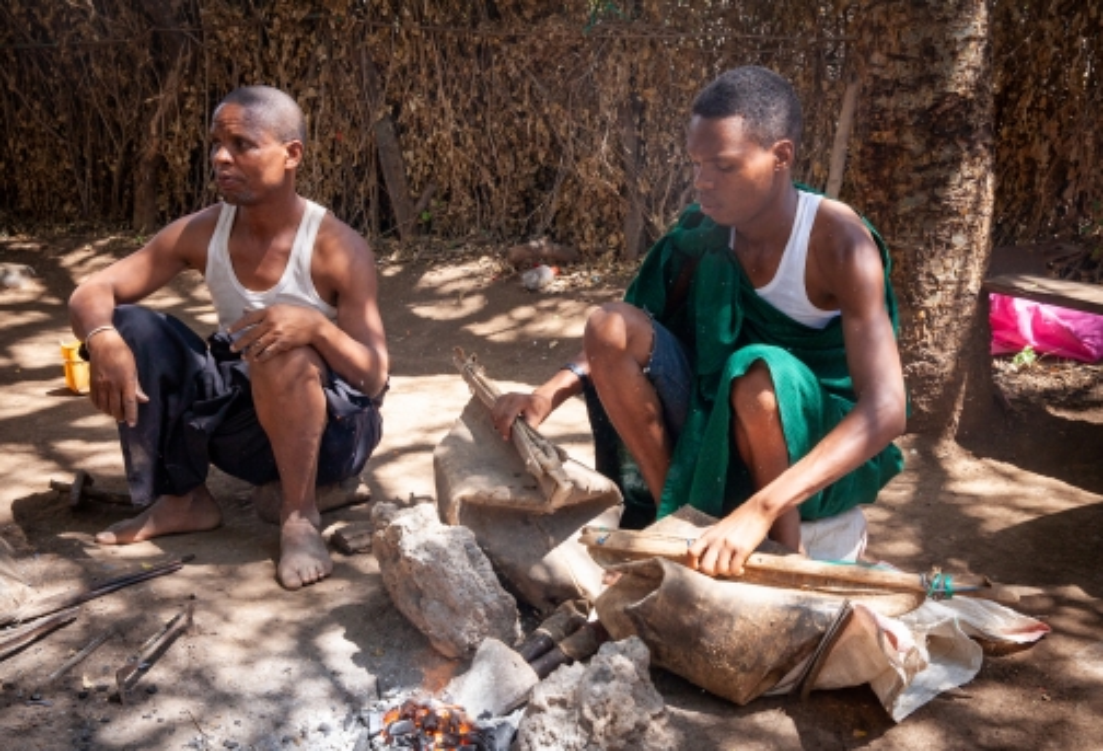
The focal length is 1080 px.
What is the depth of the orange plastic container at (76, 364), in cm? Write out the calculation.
Endpoints: (72, 341), (80, 394)
Real size: about 24.5 cm
Size in pixels = sqrt((80 - 72)^2 + (394 - 341)^2) = 54 px
Distance from the camera = focal length * real size / size in pixels = 1080 * 24.5 / 54 = 490.0 cm
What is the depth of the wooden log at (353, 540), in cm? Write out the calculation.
Endpoints: (329, 539), (372, 539)
Real size: about 12.7 cm
Size in pixels = 372 - 329 = 43 px
Distance from the camera = focal length * real size / size in pixels = 1080 * 12.7 / 43 = 319.0 cm
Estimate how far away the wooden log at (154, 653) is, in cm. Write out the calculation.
Endpoints: (193, 602), (115, 695)
Real size: about 28.7 cm
Size in pixels = sqrt((193 - 115)^2 + (695 - 602)^2) = 121 px
Distance from the camera = focal length * real size / size in pixels = 1080 * 28.7 / 121 = 256.2 cm
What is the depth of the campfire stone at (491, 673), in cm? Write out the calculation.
Endpoints: (518, 653), (468, 716)
Real size: about 17.3 cm
Size in pixels = sqrt((518 - 468)^2 + (716 - 653)^2) = 80 px
Distance from the camera = focal length * real size / size in pixels = 1080 * 17.3 / 80 = 233.6 cm
